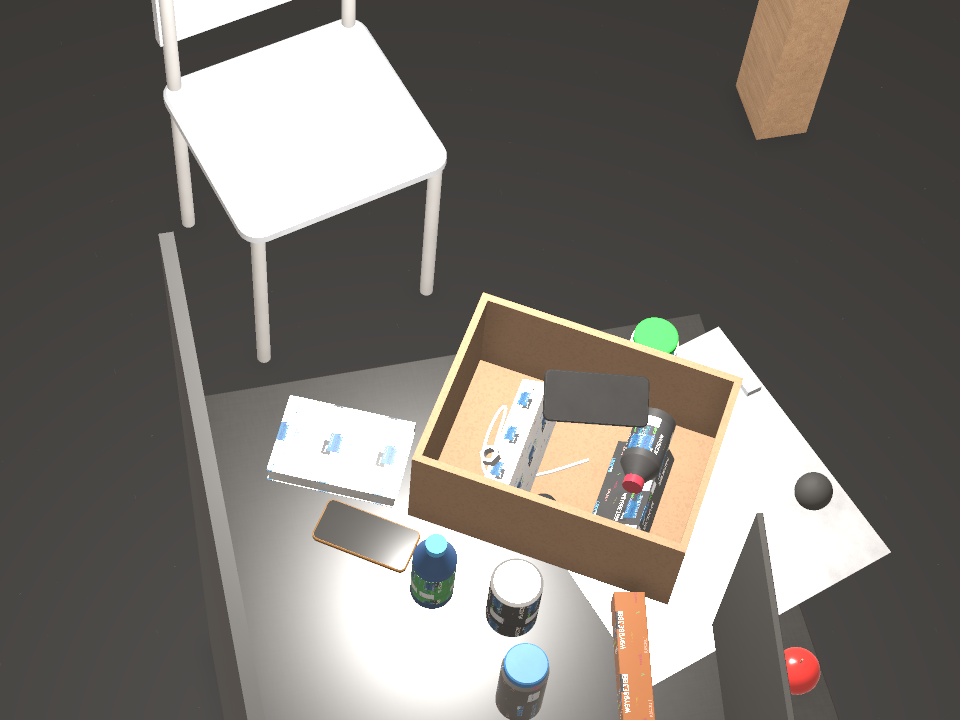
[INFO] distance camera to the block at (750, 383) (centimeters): 305
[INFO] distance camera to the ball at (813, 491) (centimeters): 291
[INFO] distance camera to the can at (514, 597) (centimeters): 273
